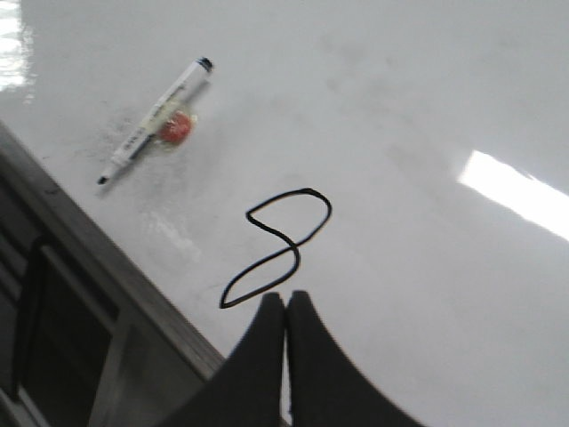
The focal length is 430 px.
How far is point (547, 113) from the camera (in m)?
0.314
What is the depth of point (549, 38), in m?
0.333
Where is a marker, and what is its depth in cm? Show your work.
Pixel: (188, 84)
Opposite edges: (98, 183), (209, 61)
Size in pixels = √((209 - 98)² + (183 - 61)²) = 165 px
Physical size ≈ 14.7 cm
Distance = focal length × physical size / size in pixels = 430 × 14.7 / 165 = 38.3 cm
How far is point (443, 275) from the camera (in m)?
0.291
